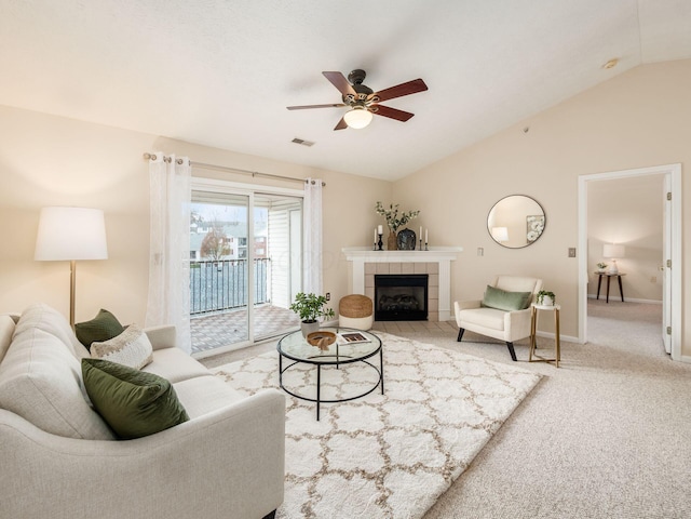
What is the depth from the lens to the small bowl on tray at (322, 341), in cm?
277.1
